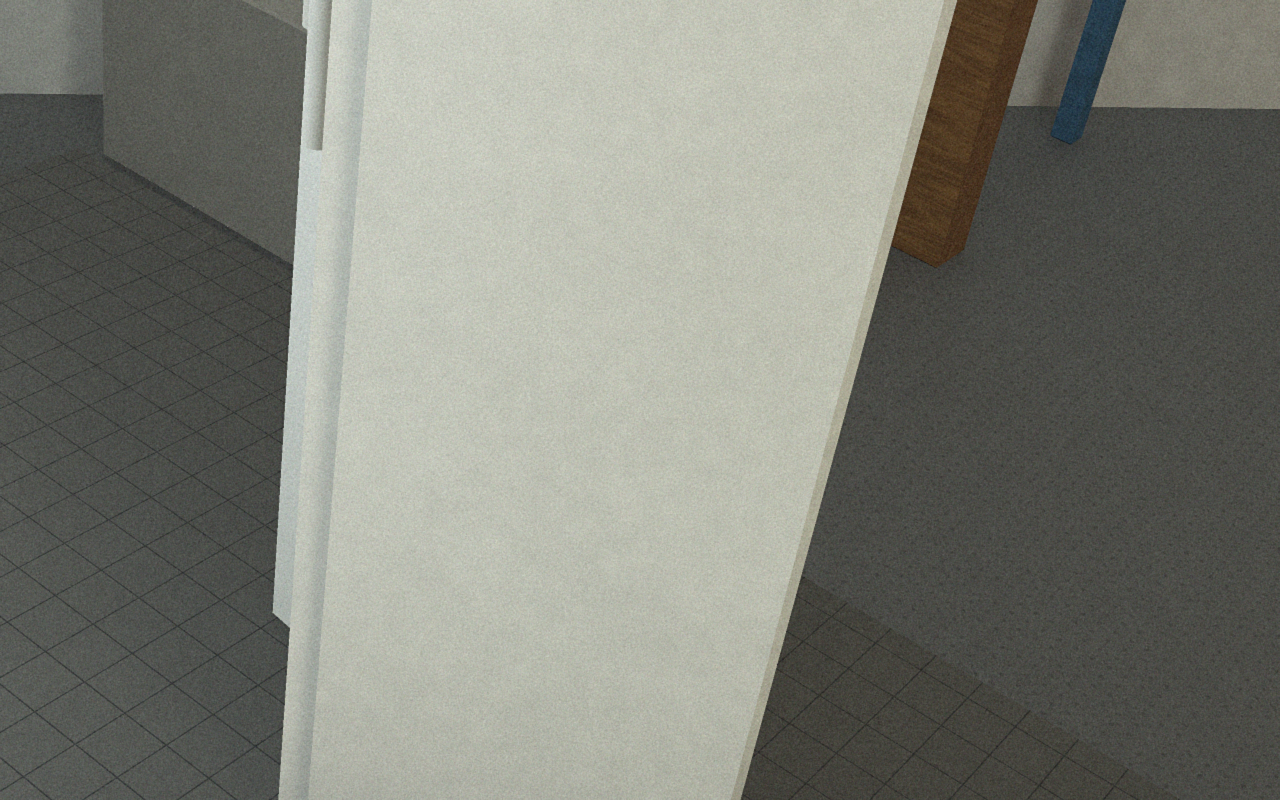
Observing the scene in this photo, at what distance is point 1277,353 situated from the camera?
9.587 feet

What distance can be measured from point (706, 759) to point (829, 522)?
1.722 m

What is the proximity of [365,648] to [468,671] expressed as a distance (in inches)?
1.55

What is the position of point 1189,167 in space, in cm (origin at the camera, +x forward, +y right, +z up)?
(344.0, 101.8, 43.1)

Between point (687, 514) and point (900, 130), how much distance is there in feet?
0.512

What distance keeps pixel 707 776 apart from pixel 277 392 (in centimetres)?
44.0

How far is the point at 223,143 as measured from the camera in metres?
2.662

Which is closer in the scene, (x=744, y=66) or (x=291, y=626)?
(x=744, y=66)

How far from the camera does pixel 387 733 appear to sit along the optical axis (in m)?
0.701

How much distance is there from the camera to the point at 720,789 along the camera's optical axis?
2.227ft

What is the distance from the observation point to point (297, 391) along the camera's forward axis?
2.623 ft

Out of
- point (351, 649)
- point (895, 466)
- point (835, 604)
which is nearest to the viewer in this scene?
point (351, 649)

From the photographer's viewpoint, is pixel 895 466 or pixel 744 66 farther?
pixel 895 466

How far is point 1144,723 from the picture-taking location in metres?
2.161

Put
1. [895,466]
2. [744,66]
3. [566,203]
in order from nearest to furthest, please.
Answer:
[744,66] → [566,203] → [895,466]

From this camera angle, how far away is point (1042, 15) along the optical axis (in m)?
3.440

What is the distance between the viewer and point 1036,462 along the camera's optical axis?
8.421 ft

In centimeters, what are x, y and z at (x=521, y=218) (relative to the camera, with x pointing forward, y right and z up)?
(56.9, -3.6, 5.6)

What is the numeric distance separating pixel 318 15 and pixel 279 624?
13.45 inches

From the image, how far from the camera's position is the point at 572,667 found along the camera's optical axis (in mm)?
663

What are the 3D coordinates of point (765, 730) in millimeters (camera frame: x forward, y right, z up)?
(870, 59, -155)

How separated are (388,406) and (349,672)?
0.123 meters
